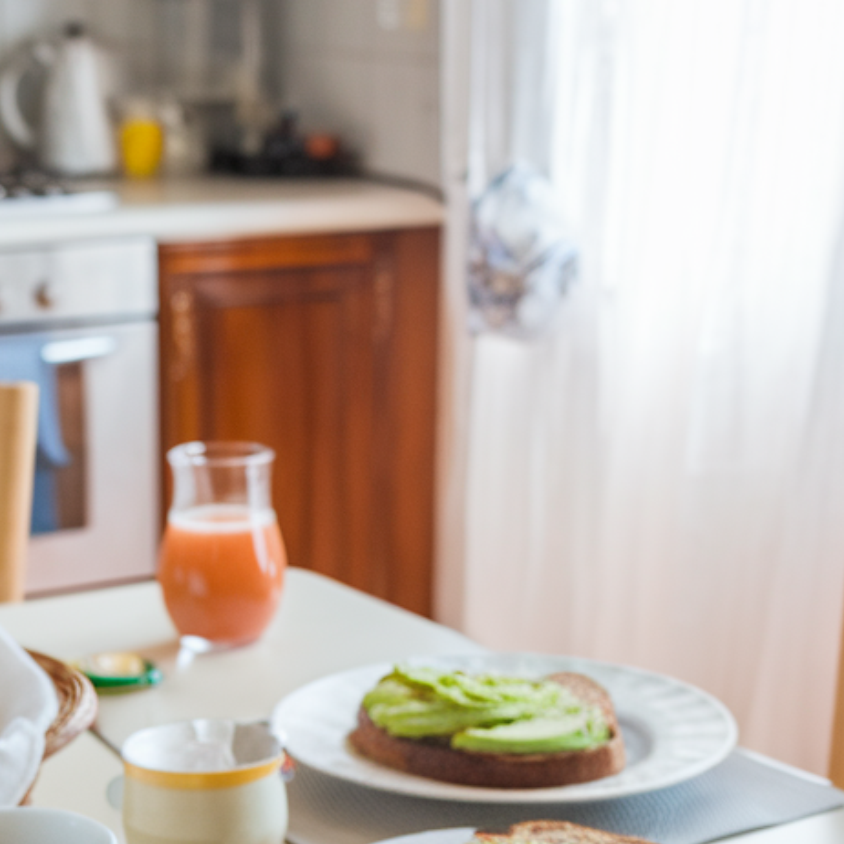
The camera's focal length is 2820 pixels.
Measured from the camera, point (375, 799) is 1.42 metres away.
From the viewpoint of this photo, the gray textured placemat at (627, 815) is 1.40 metres away.
The estimated depth of point (495, 700) from the camera is 1.43 metres.
As the crow flies, the gray textured placemat at (627, 815) to point (375, 799) is 0.13 metres.
Point (799, 841) is at a depth of 1.36 metres.
The camera is separated from point (130, 678) by 1.57 metres.
